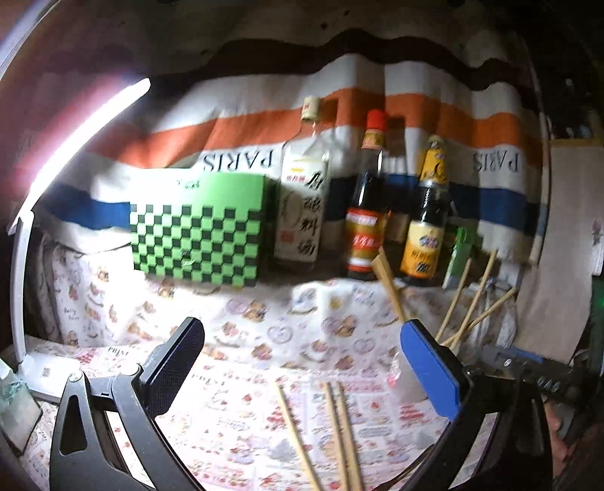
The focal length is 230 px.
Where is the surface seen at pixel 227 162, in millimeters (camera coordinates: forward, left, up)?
(362, 126, 154)

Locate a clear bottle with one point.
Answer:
[302,204]

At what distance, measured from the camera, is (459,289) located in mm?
289

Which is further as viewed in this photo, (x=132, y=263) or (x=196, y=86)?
(x=132, y=263)

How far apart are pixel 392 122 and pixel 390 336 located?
0.346 m

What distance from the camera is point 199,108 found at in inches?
10.25

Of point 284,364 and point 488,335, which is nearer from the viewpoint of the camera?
point 284,364

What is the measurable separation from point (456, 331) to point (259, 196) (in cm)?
39.9

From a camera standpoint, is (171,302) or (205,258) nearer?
(205,258)

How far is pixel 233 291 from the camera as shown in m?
0.290

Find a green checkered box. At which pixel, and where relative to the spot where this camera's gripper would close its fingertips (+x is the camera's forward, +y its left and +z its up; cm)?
(196, 230), offset (11.4, 11.8, 5.9)

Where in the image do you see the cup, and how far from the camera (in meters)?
(400, 374), 0.270 meters

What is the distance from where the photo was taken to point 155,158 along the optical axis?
283 mm

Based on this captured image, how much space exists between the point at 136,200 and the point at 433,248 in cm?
41.4

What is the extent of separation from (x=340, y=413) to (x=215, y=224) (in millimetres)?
280

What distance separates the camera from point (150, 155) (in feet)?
0.918

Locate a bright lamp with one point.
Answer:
[76, 140]

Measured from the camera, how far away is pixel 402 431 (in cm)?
20.8

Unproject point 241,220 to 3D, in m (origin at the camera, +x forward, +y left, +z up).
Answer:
(0.246, 0.064, 0.034)

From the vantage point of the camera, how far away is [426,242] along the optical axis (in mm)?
311

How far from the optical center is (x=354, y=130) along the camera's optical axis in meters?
0.300
